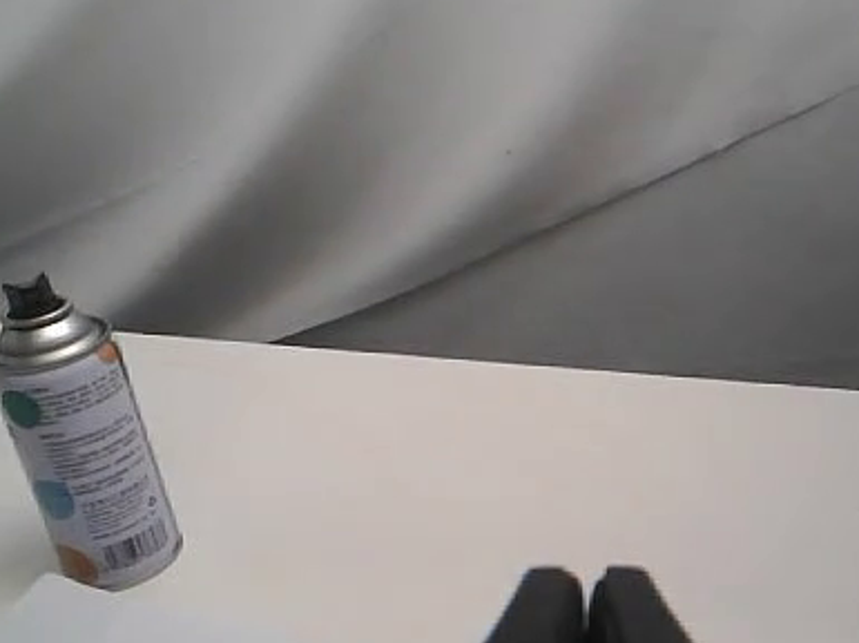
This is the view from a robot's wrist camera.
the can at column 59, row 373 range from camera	52.9 centimeters
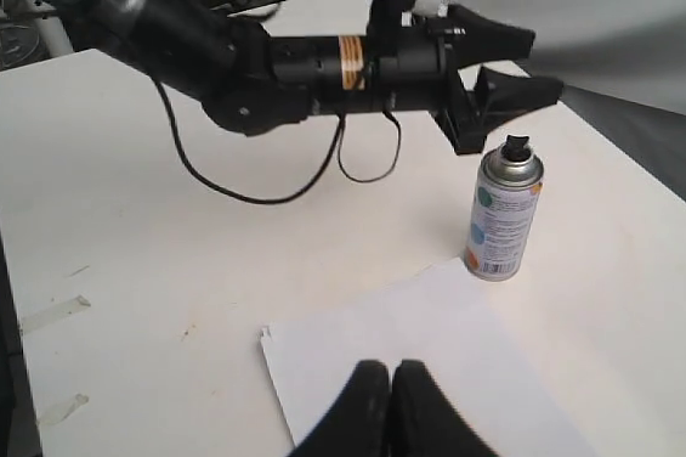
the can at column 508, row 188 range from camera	54.4 centimeters
